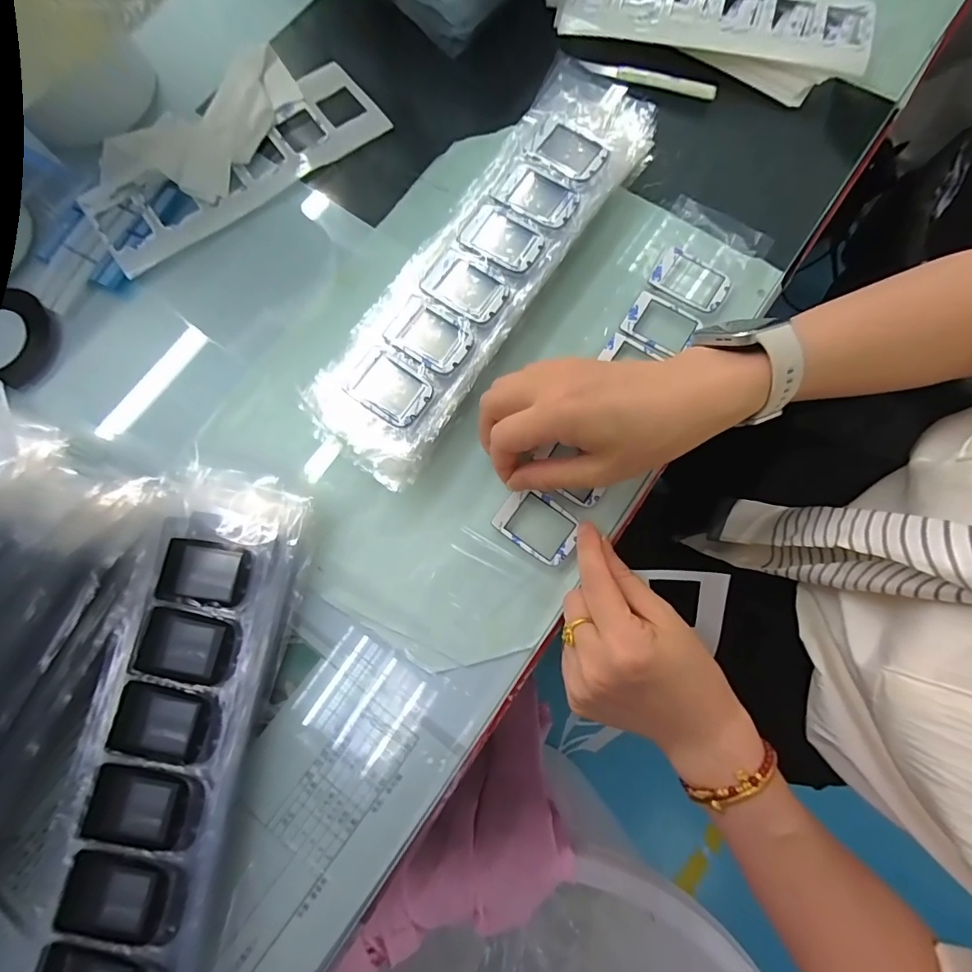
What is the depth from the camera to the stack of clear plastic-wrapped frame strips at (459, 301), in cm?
31.6
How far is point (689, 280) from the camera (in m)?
0.33
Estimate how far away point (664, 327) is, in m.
0.32
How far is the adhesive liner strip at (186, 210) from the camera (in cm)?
35.6
